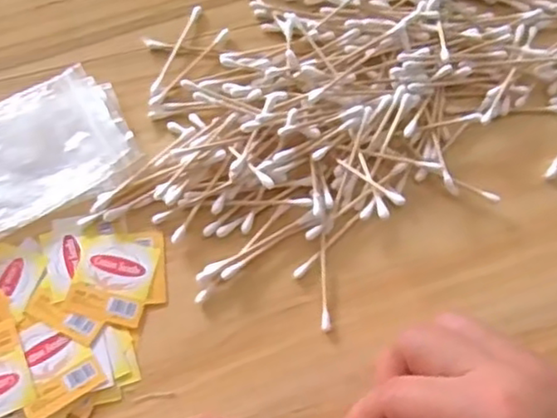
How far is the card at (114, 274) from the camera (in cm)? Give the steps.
Edge pixels: (154, 232), (125, 328)
Actual span ≈ 5.1 cm
Span in pixels = sqrt((154 - 125)^2 + (328 - 232)^2) = 100 px
Focal length ≈ 660 px
Distance from the camera = focal length * actual span / span in pixels = 660 * 5.1 / 100 = 33.7 cm
